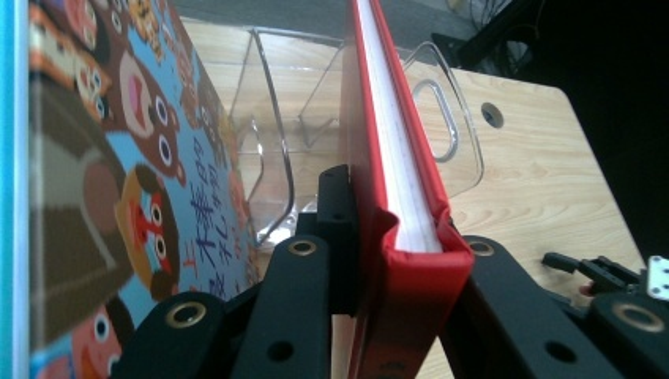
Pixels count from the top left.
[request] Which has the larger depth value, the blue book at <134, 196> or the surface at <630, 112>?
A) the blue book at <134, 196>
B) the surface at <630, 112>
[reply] B
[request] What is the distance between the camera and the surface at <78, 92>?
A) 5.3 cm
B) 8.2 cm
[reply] B
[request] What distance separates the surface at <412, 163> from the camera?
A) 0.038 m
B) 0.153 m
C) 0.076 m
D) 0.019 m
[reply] C
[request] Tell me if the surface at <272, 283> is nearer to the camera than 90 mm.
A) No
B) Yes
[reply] B
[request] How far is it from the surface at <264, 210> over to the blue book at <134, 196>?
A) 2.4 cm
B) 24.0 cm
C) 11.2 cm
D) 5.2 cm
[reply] B
